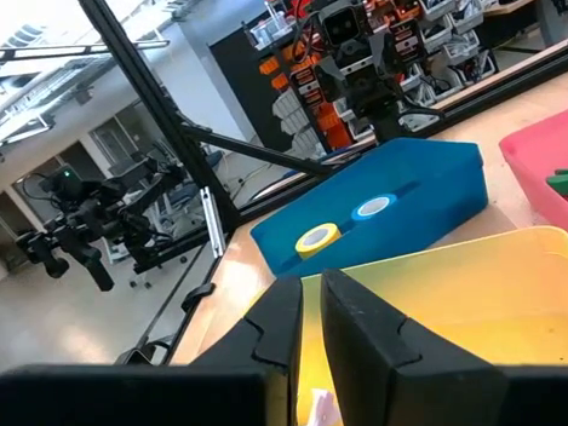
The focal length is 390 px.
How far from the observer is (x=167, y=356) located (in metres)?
0.467

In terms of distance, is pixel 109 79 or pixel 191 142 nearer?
pixel 191 142

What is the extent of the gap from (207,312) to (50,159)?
178.14 inches

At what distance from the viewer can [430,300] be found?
0.315 metres

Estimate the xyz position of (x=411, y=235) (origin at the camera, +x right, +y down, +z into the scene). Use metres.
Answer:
(0.134, 0.024, 0.419)

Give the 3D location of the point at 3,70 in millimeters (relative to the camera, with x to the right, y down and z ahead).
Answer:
(-2789, -1412, 3782)

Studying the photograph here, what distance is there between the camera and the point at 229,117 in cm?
456.9

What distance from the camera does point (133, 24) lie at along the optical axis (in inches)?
169.14

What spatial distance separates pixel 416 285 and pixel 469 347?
5.9 cm

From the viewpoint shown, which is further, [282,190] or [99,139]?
[99,139]

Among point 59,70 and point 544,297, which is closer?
point 544,297

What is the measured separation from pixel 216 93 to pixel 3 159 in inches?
95.38

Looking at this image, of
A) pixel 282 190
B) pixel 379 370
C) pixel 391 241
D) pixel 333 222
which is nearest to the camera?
pixel 379 370

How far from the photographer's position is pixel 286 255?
0.574 metres

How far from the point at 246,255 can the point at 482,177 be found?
0.352 meters

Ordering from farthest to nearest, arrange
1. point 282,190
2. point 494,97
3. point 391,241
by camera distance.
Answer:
point 282,190 > point 494,97 > point 391,241

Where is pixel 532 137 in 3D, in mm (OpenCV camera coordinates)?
(245, -75, 394)

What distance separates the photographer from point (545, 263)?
26.5cm

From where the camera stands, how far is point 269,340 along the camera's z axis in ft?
0.211

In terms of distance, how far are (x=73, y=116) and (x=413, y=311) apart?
4.757 meters

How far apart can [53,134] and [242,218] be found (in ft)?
14.070

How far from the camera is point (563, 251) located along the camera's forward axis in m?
0.248

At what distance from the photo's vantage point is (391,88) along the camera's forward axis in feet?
1.827
